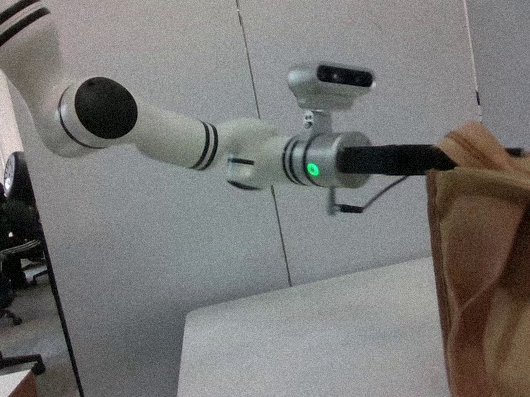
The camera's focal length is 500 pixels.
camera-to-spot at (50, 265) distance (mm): 856
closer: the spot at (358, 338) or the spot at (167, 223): spot at (358, 338)
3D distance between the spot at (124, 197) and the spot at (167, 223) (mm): 85
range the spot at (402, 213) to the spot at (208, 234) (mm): 366
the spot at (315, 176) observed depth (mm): 510
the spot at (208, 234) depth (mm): 887
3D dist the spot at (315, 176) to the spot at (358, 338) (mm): 272
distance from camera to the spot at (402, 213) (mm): 946
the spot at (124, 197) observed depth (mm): 853
